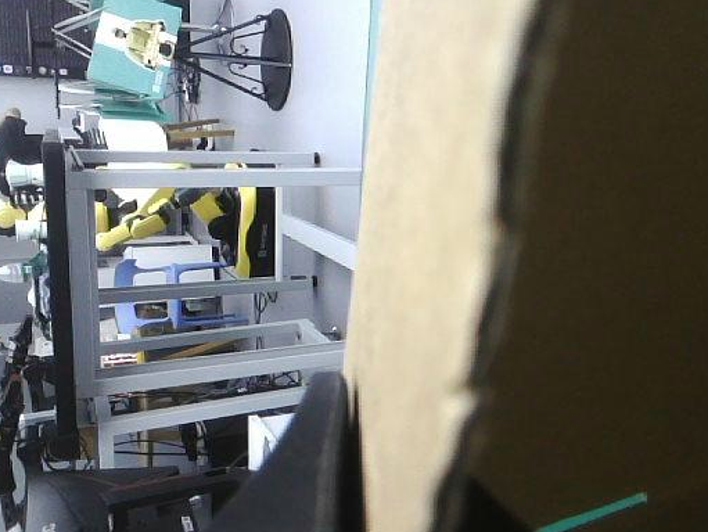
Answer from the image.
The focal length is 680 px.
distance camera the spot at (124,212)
About 321.8 cm from the camera.
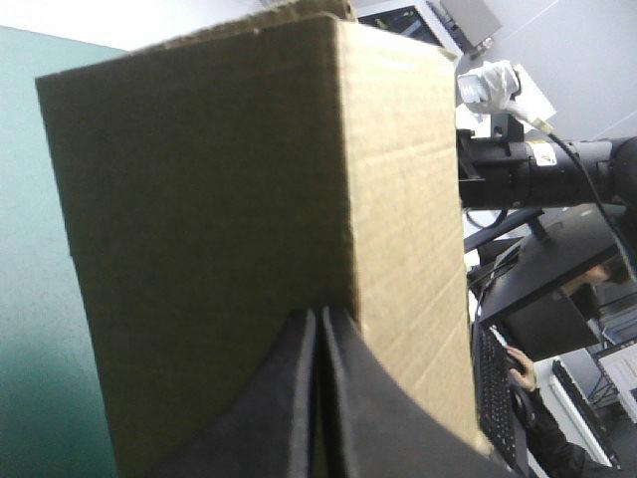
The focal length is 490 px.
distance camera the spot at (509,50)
About 270.8 cm from the camera.
